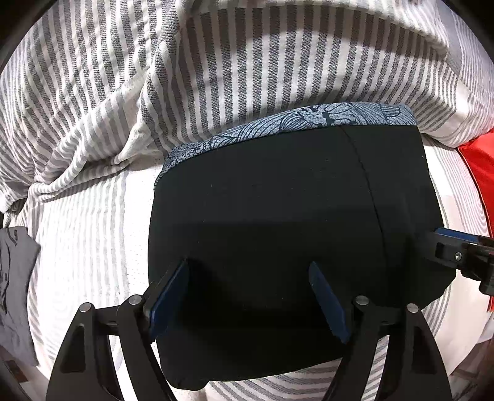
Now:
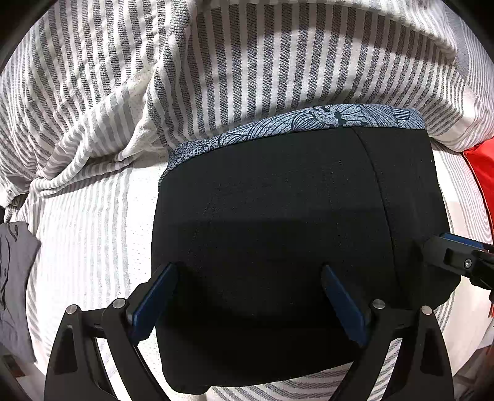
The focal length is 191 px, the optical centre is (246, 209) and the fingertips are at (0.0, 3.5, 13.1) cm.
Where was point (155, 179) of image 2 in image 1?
[151, 181]
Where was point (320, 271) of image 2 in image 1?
[308, 268]
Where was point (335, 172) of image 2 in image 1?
[324, 171]
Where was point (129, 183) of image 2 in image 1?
[126, 185]
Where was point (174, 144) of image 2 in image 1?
[168, 147]
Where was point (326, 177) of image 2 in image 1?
[315, 176]
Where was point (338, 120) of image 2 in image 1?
[326, 119]
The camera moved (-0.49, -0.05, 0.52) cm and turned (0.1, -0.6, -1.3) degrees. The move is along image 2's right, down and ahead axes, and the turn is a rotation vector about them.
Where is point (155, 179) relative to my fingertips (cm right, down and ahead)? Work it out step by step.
In image 1: (151, 181)
Lens distortion: too large to triangulate
Depth by eye ~ 20.6 cm
Right of the camera ~ -10.8 cm
Down from the camera ~ -3.6 cm
From the fingertips = (right, down, depth) - fingertips = (-10.8, -3.6, 20.6) - (0.0, 3.5, 13.1) = (-10.8, -7.1, 7.5) cm
Between the fingers? no
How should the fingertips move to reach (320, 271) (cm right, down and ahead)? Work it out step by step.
In image 1: (308, 268)
Lens distortion: small
Corrected for the turn = (308, 268) rotated by (-0.1, 0.6, 1.3) degrees = (309, 270)
Parallax in x = 309 - 320 = -11 px
Pixels from centre = 309 - 246 = 63 px
Depth = (focal length * move right - pixels from centre * move ahead) / parallax = (191 * (-0.49) - 63 * 0.52) / (-11) = (-93.59 - 32.76) / (-11) = -126.35 / (-11) = 11.5 cm
Right of the camera ~ 4.9 cm
Down from the camera ~ 4.1 cm
From the fingertips = (right, down, depth) - fingertips = (4.9, 4.1, 11.5) - (0.0, 3.5, 13.1) = (4.9, 0.6, -1.6) cm
Between the fingers? maybe
